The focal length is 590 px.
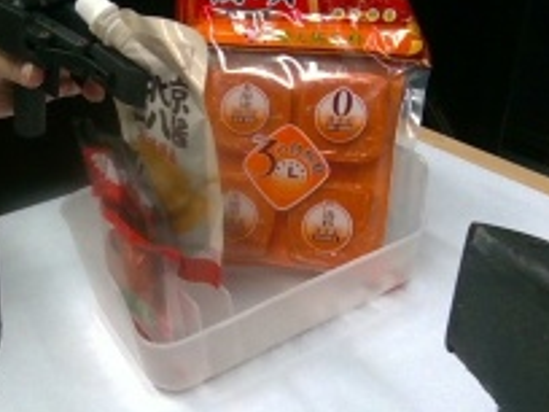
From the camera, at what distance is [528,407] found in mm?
86

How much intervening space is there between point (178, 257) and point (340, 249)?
14.2 cm

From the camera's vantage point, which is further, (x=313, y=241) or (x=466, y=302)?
(x=313, y=241)

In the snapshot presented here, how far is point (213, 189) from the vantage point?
0.32 m

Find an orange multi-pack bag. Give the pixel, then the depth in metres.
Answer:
(297, 79), 0.432 metres

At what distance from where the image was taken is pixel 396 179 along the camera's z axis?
1.450ft

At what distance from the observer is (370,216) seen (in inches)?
17.29

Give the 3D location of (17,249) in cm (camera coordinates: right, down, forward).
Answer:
(-23.9, 4.0, 51.4)

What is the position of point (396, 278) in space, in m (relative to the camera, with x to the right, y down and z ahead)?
(0.085, 0.053, 0.440)

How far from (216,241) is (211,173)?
1.57 inches

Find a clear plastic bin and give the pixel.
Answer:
(270,311)

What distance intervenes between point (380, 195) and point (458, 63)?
1.31m

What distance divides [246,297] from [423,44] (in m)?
0.22

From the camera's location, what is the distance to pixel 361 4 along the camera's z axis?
0.43 metres

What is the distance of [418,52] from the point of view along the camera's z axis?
1.428ft

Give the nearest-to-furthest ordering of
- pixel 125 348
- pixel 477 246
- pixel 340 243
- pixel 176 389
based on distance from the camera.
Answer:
1. pixel 477 246
2. pixel 176 389
3. pixel 125 348
4. pixel 340 243

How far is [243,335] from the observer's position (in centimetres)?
36.6

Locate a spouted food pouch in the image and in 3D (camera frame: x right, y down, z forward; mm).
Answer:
(162, 189), at (-65, -9, 331)

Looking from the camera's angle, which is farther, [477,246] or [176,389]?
[176,389]

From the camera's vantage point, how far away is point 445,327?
0.42 metres
